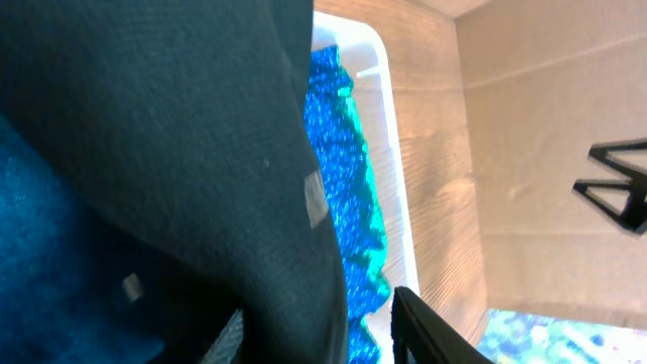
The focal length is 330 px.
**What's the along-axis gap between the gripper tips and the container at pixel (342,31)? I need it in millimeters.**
Roughly 200 millimeters

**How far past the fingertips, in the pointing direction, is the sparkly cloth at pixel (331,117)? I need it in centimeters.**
Roughly 16.6 centimeters

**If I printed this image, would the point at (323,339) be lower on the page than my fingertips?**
Yes

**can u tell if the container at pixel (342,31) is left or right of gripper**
Right

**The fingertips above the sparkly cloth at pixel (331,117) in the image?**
No

